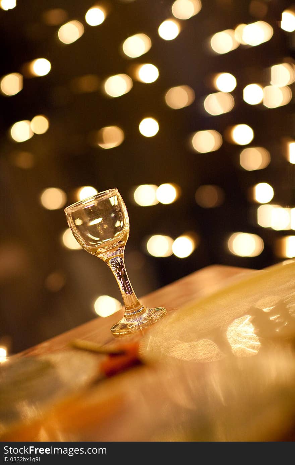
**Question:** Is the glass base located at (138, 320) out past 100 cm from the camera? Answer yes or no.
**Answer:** No

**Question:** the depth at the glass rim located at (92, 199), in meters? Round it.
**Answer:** 0.51

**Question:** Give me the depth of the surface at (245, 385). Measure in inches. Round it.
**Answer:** 14

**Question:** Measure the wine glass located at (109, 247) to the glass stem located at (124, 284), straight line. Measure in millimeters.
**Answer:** 33

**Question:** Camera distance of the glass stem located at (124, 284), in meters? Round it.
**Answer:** 0.53

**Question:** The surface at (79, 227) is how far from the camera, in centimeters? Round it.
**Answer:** 51

